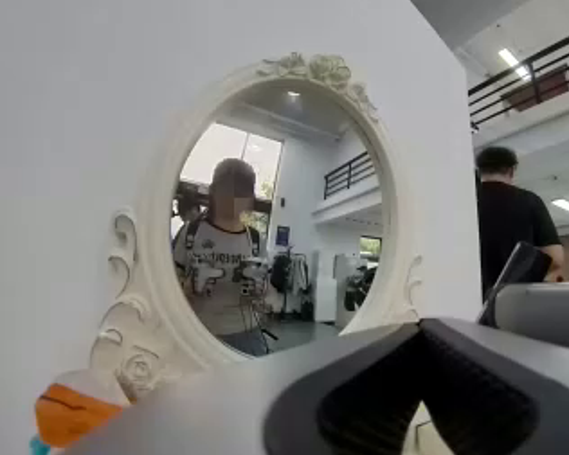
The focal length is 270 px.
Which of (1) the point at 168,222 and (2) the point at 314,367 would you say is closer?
(2) the point at 314,367

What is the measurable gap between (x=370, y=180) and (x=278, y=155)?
9.37 inches

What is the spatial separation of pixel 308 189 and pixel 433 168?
392 mm

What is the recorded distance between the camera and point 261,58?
54.2cm

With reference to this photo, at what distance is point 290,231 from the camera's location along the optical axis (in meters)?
0.59

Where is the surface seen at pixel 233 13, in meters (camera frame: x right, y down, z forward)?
(-0.155, -0.464, 0.540)

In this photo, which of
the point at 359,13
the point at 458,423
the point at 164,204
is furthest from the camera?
the point at 359,13

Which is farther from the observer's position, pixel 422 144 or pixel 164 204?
pixel 422 144

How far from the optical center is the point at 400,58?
702mm

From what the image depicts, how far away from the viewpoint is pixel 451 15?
176.0 cm

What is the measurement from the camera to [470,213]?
29.93 inches

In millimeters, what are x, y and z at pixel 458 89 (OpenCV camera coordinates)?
(649, -562, 830)

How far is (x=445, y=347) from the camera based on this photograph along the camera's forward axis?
0.261 feet

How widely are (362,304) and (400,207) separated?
0.819 ft

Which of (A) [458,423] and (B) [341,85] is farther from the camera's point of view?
(B) [341,85]

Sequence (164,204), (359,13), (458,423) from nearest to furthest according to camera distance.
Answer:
(458,423)
(164,204)
(359,13)

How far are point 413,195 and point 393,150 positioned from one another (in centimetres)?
13.2

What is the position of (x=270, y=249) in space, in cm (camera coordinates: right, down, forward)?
(-2.7, 4.3, 57.1)

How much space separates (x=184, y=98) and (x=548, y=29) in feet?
10.86

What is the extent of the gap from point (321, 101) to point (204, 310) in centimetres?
50.0

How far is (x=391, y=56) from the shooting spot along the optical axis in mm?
688

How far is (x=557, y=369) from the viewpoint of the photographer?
4.3 cm

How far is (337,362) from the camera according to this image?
0.267ft
